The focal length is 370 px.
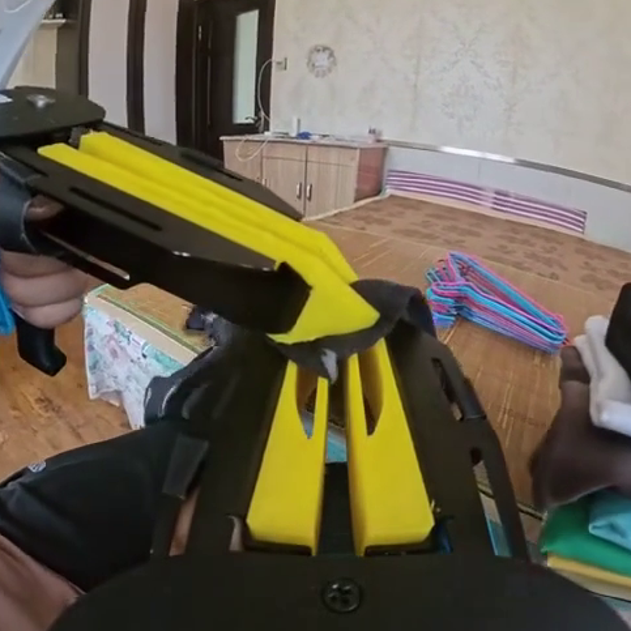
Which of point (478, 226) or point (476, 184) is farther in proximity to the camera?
point (476, 184)

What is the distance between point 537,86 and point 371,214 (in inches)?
79.28

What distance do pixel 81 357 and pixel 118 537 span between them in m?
2.523

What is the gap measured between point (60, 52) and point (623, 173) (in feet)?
21.338

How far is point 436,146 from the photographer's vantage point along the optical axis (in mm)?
3334

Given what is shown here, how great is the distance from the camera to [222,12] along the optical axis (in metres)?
4.127

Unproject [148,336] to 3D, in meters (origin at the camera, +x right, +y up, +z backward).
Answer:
(-0.561, -0.068, -1.166)

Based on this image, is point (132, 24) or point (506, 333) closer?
point (506, 333)

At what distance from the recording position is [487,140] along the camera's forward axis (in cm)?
302.8

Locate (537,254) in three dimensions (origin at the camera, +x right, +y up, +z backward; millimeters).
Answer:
(1513, 424, -2207)

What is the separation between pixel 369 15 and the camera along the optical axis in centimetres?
314.8

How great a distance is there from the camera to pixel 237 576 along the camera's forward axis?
0.159ft

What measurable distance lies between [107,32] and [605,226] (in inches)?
239.76

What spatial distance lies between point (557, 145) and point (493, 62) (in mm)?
992

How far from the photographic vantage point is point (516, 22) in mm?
2407

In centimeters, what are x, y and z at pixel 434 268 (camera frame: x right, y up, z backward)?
(57.7, 23.2, -172.0)

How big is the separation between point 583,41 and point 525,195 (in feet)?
5.230

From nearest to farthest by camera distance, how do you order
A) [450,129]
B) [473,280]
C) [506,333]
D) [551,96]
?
1. [506,333]
2. [473,280]
3. [551,96]
4. [450,129]

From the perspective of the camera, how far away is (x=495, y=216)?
316.2 centimetres

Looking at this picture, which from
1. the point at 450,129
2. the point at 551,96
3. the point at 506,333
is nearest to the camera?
the point at 506,333

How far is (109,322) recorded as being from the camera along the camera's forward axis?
4.246 ft

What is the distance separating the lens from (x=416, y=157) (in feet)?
11.451

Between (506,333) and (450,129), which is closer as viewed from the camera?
(506,333)
